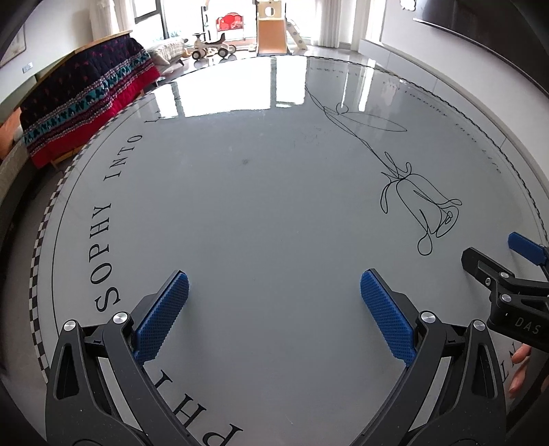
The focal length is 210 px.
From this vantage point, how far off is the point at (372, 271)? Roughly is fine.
10 centimeters.
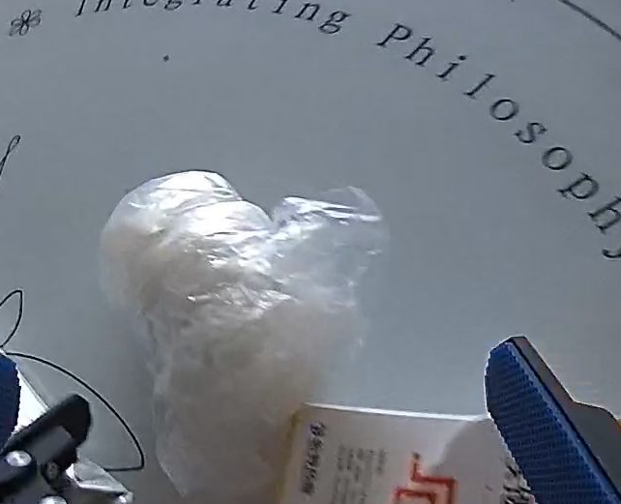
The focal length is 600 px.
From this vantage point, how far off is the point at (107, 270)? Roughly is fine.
20 centimeters.
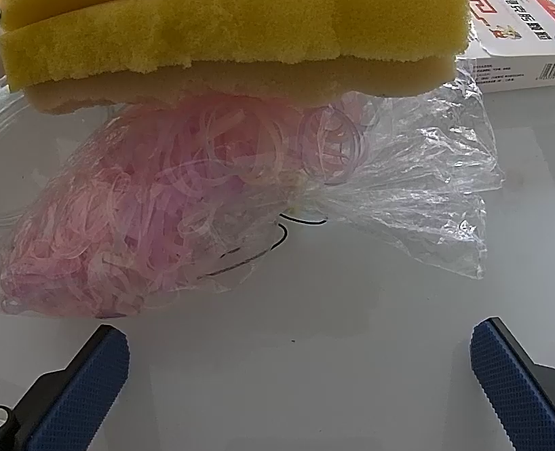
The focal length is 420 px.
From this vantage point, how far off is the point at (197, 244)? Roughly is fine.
9 centimeters.
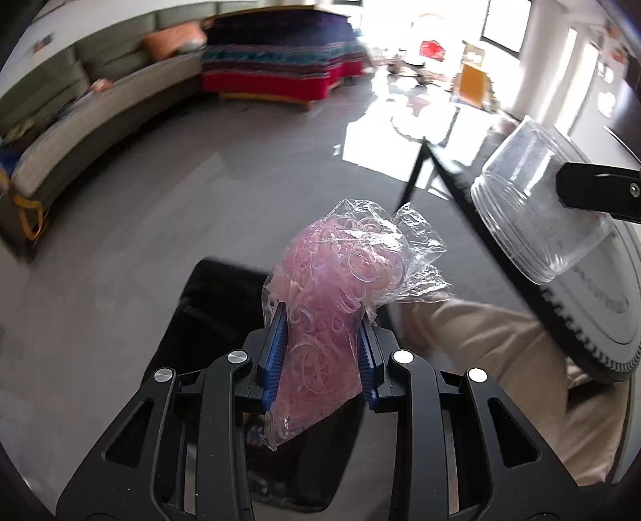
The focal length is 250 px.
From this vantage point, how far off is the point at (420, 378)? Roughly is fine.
6 centimeters.
